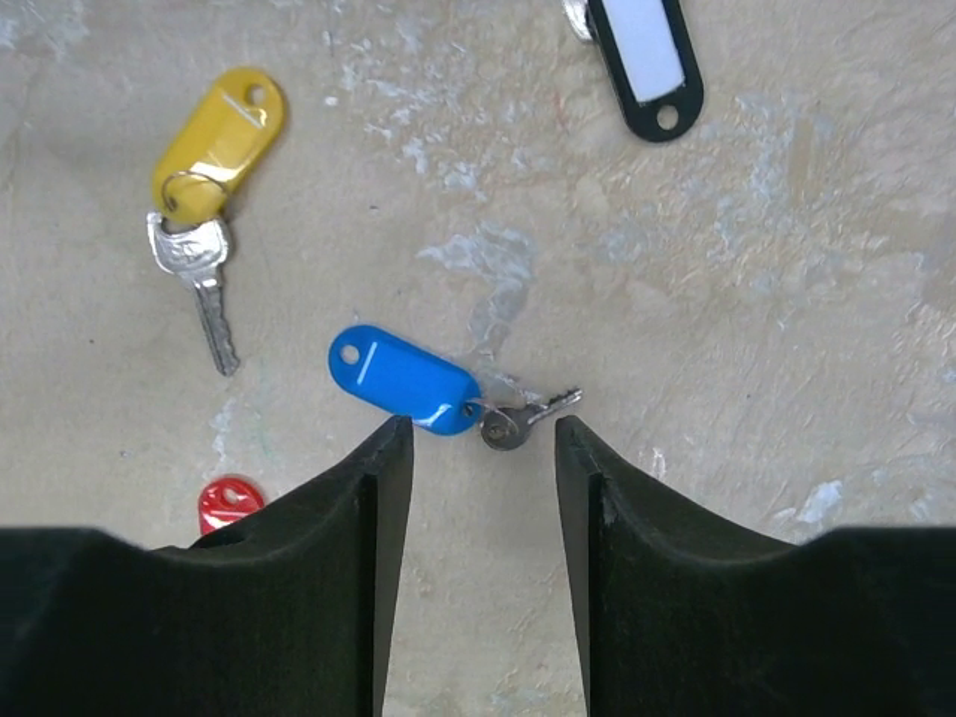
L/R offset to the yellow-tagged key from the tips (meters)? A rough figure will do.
0.07 metres left.

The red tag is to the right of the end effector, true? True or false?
False.

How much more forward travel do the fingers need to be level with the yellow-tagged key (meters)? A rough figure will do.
0.07 metres.

